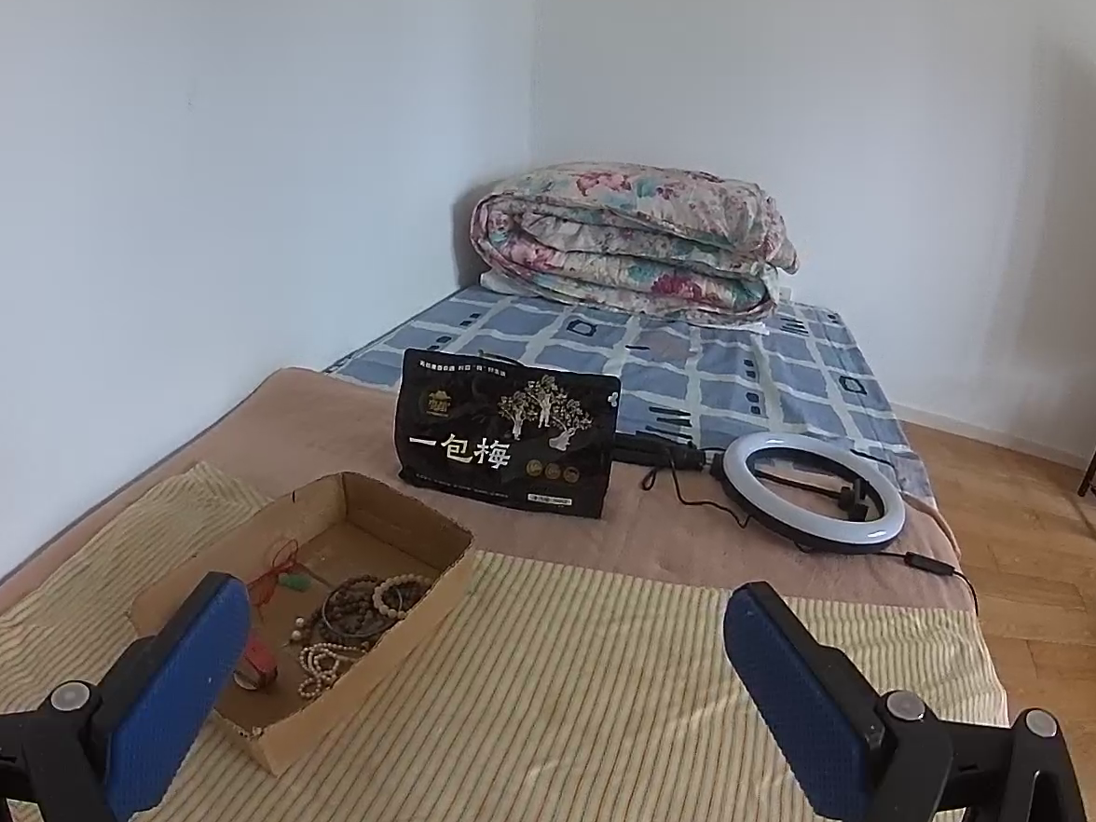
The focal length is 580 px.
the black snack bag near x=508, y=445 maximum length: 9.3 inches
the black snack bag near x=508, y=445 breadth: 6.0 inches
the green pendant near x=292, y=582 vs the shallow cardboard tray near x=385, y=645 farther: The green pendant
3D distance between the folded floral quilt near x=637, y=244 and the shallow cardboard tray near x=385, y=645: 42.2 inches
